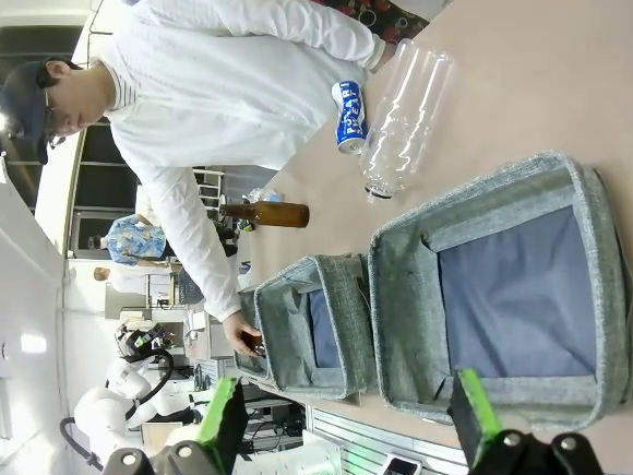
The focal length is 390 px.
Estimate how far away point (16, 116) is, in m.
0.52
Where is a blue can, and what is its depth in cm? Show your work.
Location: (350, 115)
Endpoints: (338, 118), (364, 116)
Size in pixels = sqrt((364 - 338)^2 + (118 - 116)^2) = 26 px
True size: about 4.5 cm
Distance = focal length * true size / size in pixels = 390 * 4.5 / 26 = 67.5 cm
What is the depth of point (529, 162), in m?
0.29
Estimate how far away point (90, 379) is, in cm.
486.0
